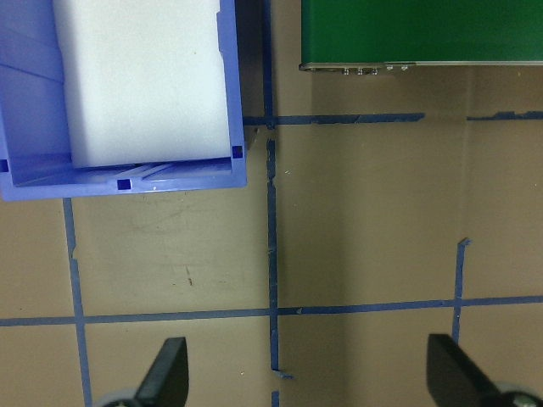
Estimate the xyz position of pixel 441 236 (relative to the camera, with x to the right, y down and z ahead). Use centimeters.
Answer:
(20.8, 4.0, 49.1)

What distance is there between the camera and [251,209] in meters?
0.474

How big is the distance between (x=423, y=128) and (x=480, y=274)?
8.05 inches

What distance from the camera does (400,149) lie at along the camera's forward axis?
1.531 ft

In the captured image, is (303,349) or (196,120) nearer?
(196,120)

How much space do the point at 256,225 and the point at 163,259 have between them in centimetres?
12.2

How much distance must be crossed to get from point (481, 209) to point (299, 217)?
0.741ft

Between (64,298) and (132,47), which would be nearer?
(132,47)

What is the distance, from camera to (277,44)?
0.436 metres

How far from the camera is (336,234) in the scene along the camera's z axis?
0.485m

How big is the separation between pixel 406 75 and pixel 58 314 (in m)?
0.510

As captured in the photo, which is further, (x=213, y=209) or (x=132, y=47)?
(x=213, y=209)

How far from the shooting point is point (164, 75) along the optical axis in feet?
1.380

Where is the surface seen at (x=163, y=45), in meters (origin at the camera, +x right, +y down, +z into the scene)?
(-0.118, -0.168, 0.415)

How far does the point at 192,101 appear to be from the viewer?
1.398 feet

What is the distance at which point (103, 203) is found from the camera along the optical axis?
1.524 feet

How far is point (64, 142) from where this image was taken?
42.0 cm

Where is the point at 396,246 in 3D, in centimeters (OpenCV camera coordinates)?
(15.2, 5.3, 49.1)

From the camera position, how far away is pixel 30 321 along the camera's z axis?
49.1 centimetres

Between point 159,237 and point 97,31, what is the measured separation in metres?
0.236

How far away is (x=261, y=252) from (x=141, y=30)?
28.2 cm
